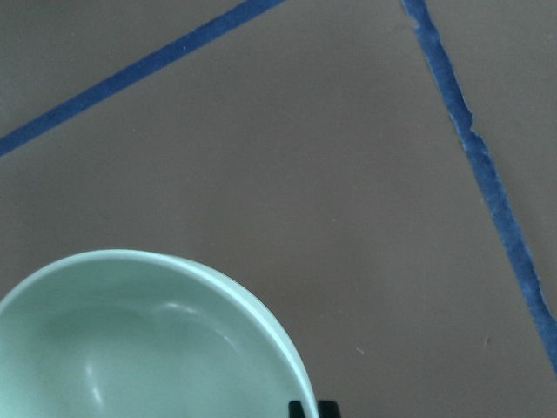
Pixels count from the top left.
[request] Which is closer to the camera if you compare the spot at pixel (534, 293) and the spot at pixel (106, 87)?
[reply] the spot at pixel (534, 293)
[request] Would you say the spot at pixel (502, 357) sits under 500 mm away from the camera? (Y/N)
[reply] Y
[request] From the camera's point of view, which is nearer: the spot at pixel (276, 91) or the spot at pixel (30, 164)?
[reply] the spot at pixel (276, 91)
[request] Which is farther from the spot the photo was taken from, the spot at pixel (35, 20) or the spot at pixel (421, 20)?
[reply] the spot at pixel (35, 20)
